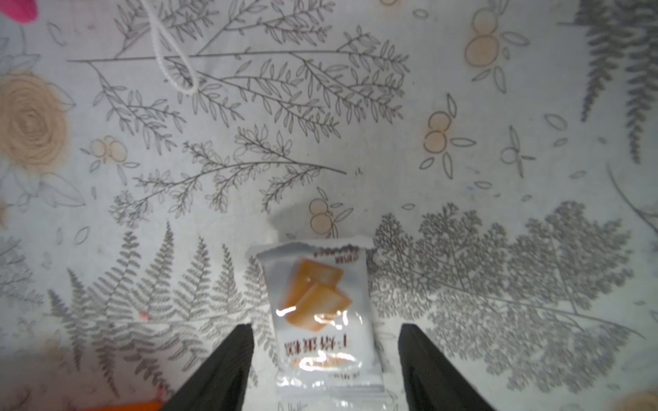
> I'd like the distance from the camera to the white packet @ x=316, y=271. Answer in centimetres. Just the number.
9.6
> how much sideways and how much vertical for the gripper to target the white packet @ x=316, y=271
Answer in centimetres.
0.5 to the left, then 2.2 up
